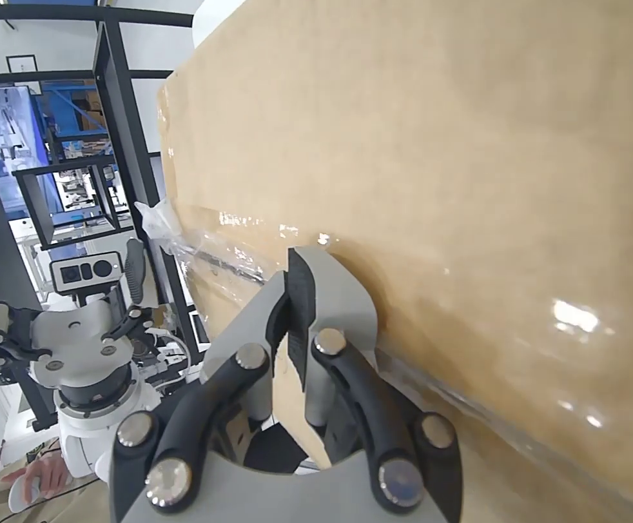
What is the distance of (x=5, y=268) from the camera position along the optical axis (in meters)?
0.618

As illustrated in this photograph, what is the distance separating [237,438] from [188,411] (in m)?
0.020

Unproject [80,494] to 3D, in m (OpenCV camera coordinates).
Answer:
(-0.557, 0.554, 0.675)

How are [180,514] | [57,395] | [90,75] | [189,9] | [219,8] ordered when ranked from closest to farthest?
[180,514]
[57,395]
[219,8]
[90,75]
[189,9]

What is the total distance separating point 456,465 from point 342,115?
103 millimetres

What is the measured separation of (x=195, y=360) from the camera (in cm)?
76.5

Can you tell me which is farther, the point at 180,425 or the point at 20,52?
the point at 20,52

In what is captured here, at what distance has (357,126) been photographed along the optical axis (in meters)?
0.104

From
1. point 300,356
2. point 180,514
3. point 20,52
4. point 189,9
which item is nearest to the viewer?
point 180,514

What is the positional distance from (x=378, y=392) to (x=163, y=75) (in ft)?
3.694

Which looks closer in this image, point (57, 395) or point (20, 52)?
point (57, 395)

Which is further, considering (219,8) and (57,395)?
(219,8)

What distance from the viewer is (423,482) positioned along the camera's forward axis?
64 mm

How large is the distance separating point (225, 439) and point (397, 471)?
0.131 ft

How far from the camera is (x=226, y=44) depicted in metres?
0.147

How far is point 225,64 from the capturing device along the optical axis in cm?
15.4

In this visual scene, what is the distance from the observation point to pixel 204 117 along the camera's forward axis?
0.185 meters

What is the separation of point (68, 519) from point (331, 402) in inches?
38.01

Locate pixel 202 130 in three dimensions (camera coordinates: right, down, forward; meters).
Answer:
(-0.074, -0.080, 0.193)

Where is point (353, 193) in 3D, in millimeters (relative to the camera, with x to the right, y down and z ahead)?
(12, -22, 113)

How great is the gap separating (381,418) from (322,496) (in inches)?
0.74

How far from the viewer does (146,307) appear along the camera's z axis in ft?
0.786

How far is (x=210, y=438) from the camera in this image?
66 mm
